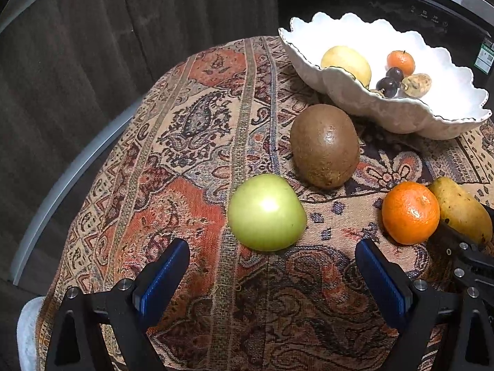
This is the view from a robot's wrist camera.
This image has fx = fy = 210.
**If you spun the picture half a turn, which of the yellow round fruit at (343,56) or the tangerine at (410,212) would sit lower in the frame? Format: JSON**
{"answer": "the yellow round fruit"}

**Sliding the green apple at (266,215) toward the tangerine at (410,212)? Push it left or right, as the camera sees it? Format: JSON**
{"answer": "right"}

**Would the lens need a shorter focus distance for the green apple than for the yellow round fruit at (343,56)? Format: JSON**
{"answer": "yes"}

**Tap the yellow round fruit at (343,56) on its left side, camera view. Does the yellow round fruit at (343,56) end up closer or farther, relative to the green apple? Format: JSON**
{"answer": "farther"}

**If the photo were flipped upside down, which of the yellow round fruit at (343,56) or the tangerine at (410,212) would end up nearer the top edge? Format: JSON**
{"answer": "the tangerine"}

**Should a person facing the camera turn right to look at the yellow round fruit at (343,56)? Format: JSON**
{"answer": "no"}

